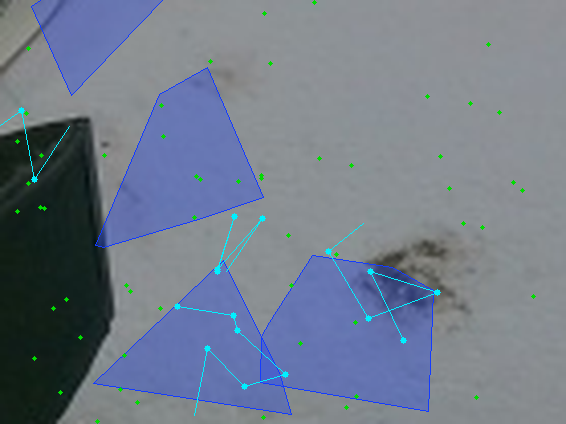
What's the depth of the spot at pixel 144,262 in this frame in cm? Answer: 18.8
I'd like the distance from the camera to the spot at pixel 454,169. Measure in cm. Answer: 20.7
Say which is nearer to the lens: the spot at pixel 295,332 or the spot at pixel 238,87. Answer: spot at pixel 295,332
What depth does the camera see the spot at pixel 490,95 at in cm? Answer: 22.5
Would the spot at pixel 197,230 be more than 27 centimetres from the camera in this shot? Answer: no
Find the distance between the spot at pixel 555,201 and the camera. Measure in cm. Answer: 20.2
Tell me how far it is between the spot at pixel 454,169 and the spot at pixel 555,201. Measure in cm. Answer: 2.5
